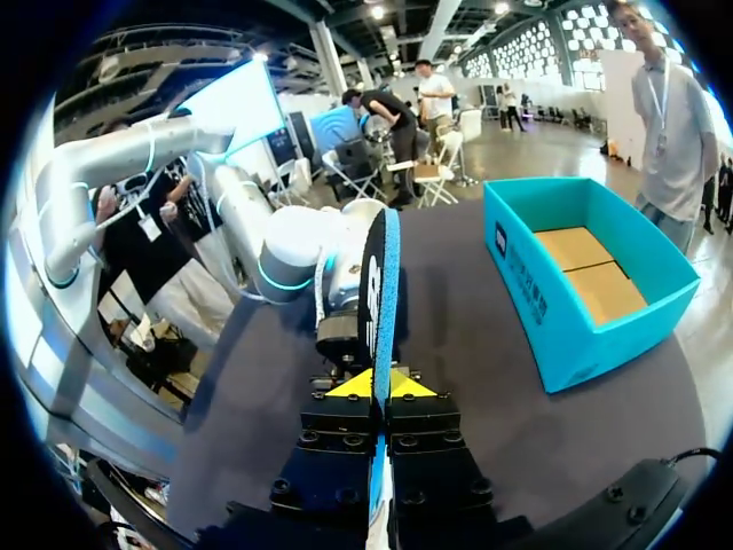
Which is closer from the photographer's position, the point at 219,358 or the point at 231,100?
the point at 219,358

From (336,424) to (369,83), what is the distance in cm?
736.7

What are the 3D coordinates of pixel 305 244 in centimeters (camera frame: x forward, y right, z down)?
(32.0, -10.7, -5.1)

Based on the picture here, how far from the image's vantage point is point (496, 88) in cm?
466.0

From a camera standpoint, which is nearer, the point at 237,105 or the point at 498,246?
the point at 498,246

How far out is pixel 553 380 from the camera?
22.6 centimetres

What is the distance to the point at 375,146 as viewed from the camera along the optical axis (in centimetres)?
269.5

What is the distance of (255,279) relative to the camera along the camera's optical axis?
37.3 cm

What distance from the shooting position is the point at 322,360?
377mm

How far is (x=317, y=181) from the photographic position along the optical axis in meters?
4.466

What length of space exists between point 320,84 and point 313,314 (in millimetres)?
6970

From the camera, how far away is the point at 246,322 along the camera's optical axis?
1.640 ft

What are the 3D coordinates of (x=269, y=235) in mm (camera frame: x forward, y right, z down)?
(307, -158, -65)

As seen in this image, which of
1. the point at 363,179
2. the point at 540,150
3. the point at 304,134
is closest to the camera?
the point at 363,179

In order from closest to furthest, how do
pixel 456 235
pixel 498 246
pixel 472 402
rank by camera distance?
1. pixel 472 402
2. pixel 498 246
3. pixel 456 235

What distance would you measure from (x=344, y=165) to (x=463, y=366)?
2435mm

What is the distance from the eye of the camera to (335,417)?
7.5 centimetres

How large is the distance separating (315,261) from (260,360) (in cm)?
24.0

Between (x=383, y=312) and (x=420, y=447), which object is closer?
(x=420, y=447)

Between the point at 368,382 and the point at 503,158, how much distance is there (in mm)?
4266

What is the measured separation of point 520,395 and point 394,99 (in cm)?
244.9

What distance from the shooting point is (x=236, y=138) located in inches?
50.68

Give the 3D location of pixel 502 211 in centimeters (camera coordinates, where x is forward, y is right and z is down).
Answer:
(35.0, 19.6, -11.6)
